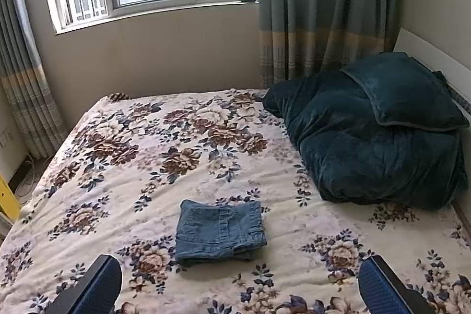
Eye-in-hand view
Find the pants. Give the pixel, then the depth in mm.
column 220, row 231, 890 mm

